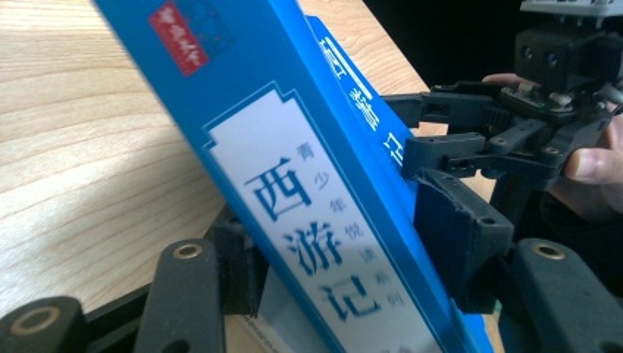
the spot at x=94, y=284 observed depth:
11 cm
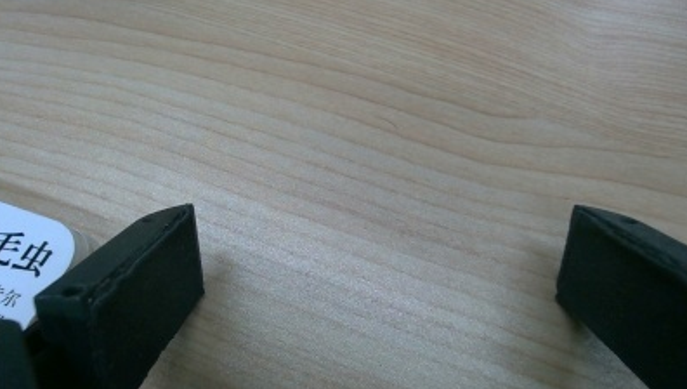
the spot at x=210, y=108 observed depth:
12 cm
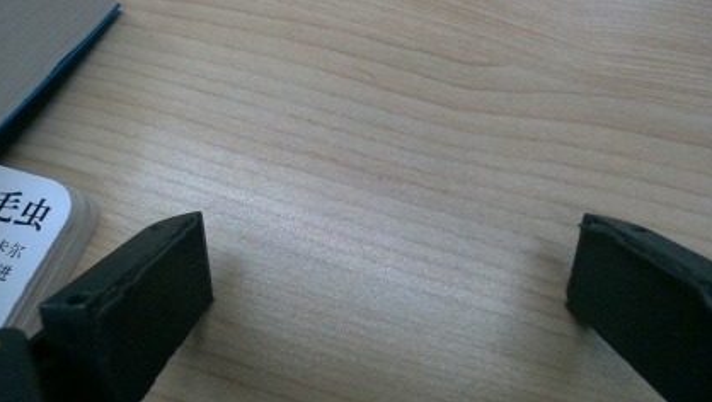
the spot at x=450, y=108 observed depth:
12 cm
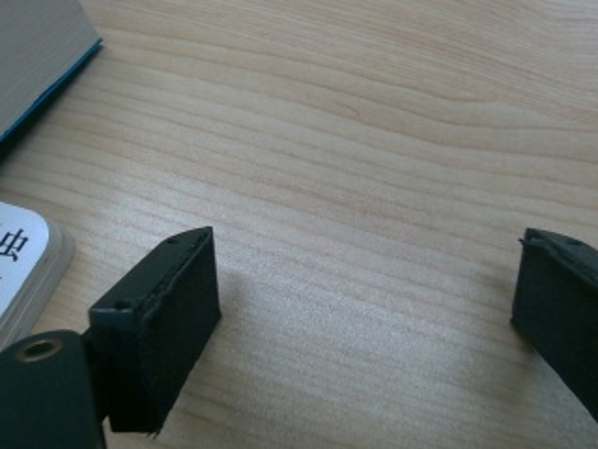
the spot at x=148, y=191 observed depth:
12 cm
